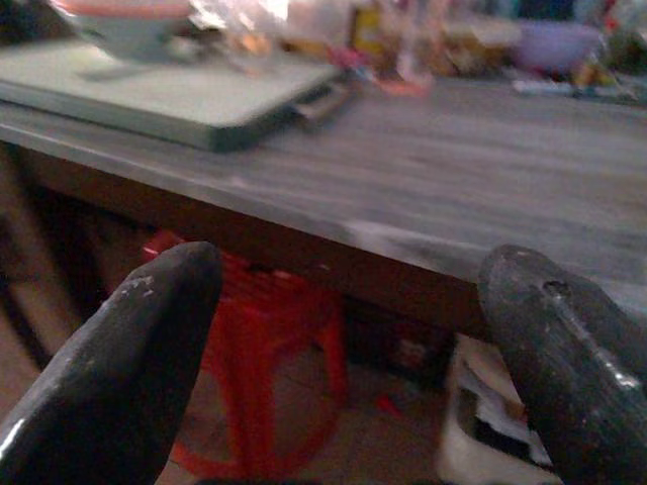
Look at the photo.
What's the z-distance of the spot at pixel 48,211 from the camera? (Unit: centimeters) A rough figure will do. 48 cm
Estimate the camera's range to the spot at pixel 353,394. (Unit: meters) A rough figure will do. 0.93 m
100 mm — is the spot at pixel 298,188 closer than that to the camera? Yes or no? no
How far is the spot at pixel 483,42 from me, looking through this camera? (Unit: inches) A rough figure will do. 21 in
